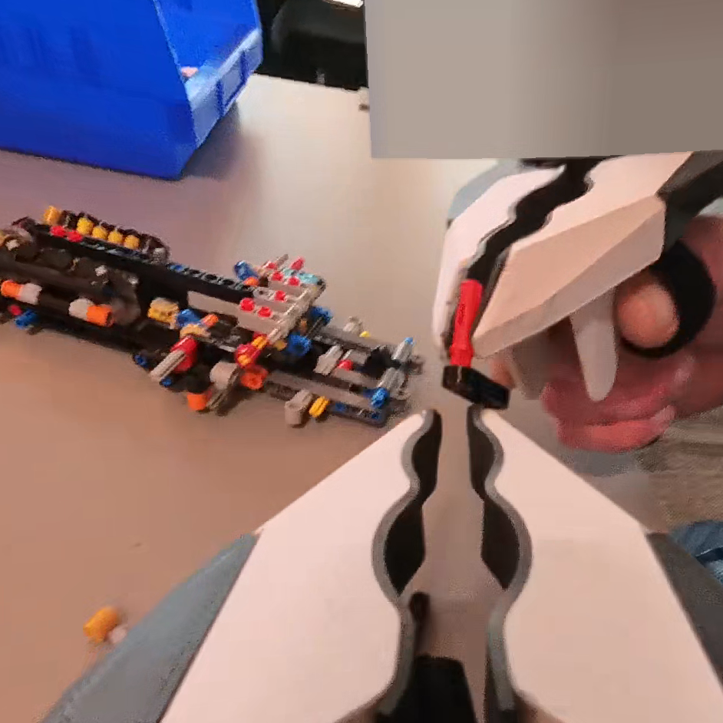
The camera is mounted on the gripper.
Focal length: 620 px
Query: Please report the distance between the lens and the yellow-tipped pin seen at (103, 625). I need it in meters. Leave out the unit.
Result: 0.190
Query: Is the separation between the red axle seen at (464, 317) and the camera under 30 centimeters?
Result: yes
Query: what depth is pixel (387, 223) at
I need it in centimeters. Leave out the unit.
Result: 45.1
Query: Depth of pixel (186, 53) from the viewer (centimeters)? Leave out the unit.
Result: 59.5
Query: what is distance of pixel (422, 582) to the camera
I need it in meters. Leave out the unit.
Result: 0.217
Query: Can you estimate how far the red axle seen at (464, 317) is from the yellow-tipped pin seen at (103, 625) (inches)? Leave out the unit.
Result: 5.7
